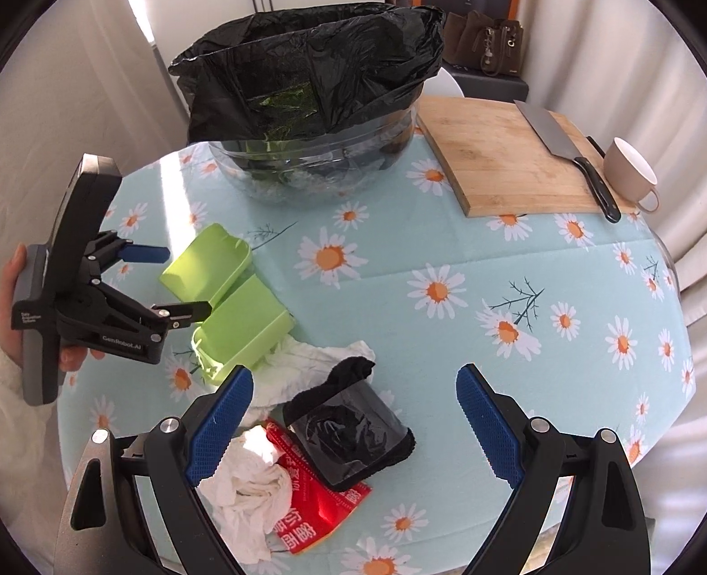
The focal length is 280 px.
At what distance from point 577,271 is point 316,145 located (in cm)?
29.9

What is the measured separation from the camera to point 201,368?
22.0cm

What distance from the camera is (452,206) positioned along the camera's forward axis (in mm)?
279

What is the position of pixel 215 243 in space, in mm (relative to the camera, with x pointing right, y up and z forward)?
(-133, 43, 244)

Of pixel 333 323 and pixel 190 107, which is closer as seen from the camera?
pixel 190 107

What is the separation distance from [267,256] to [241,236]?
0.044 metres

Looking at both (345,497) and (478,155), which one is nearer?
(345,497)

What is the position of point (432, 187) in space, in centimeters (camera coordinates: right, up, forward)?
(8.9, 11.3, 29.1)

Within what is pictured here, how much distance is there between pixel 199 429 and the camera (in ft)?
0.222

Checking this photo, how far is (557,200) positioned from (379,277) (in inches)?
9.80

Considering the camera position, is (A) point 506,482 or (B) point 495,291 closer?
(A) point 506,482

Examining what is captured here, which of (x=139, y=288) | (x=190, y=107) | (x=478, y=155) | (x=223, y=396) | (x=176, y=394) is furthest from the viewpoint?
(x=478, y=155)

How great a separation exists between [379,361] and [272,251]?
0.147m

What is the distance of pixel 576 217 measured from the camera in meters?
0.269

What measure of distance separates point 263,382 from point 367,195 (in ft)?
0.698

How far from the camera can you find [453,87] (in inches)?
14.86

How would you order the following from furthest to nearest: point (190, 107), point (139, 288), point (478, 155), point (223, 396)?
point (478, 155) → point (139, 288) → point (190, 107) → point (223, 396)

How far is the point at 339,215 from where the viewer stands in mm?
281

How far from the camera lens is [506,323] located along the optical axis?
0.730ft

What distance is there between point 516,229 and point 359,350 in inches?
8.48

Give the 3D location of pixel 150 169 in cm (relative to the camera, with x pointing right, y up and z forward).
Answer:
(-36.4, 21.5, 36.6)

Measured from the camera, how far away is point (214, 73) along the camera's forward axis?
12.5cm

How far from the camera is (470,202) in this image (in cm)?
26.0
